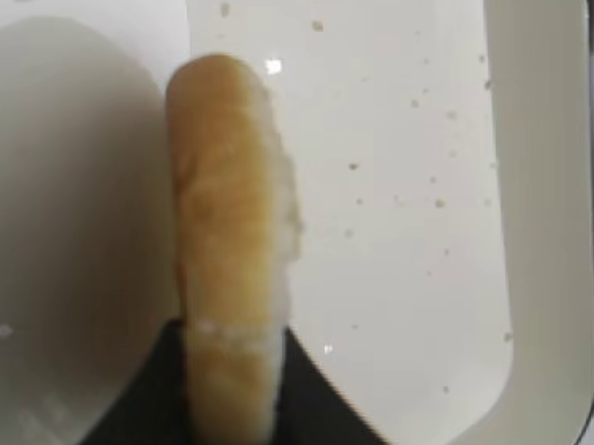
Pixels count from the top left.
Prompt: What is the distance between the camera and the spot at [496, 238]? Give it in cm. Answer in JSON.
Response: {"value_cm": 23.6}

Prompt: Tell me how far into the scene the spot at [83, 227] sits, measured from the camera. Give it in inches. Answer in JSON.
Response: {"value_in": 6.0}

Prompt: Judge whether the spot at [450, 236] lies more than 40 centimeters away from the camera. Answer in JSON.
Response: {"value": false}

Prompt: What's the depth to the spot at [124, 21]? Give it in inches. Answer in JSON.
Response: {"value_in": 5.8}

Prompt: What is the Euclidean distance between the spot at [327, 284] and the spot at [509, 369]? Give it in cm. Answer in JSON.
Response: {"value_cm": 9.0}

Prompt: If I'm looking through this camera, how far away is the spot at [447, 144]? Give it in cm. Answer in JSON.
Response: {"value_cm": 21.2}

